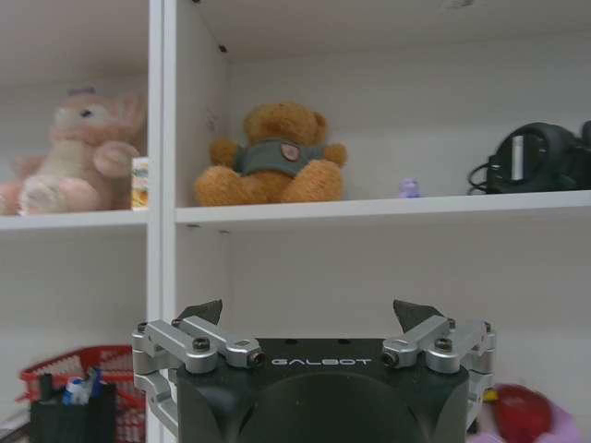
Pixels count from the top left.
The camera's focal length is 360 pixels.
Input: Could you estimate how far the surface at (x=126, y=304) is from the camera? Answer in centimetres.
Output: 71.4
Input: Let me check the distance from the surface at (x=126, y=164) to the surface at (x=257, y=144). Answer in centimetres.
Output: 22.4
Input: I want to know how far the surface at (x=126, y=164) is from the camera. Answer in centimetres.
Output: 60.8
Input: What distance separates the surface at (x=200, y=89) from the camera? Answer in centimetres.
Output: 56.9
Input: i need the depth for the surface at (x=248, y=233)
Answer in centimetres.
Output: 69.0
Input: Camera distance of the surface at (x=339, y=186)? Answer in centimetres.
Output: 48.3
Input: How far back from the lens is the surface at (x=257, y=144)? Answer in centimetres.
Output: 59.4
